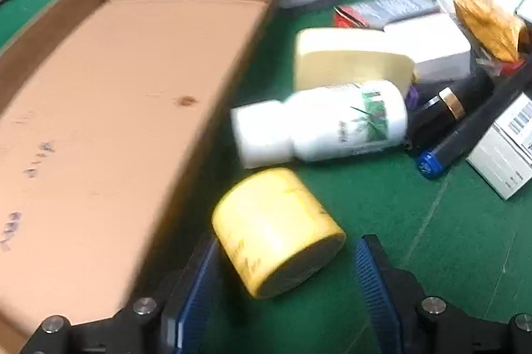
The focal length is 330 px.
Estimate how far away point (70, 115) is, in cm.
17.1
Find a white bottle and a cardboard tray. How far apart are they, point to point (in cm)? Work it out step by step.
White bottle: pixel (350, 119), depth ≈ 14.1 cm
Cardboard tray: pixel (30, 212), depth ≈ 12.9 cm
Offset across the image ≈ 16.9 cm
Depth offset = 14.1 − 12.9 = 1.2 cm
Straight-line distance = √(offset across the image² + depth offset²) = √(16.9² + 1.2²) = 16.9 cm
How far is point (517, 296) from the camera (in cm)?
11.4
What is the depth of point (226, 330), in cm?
11.0
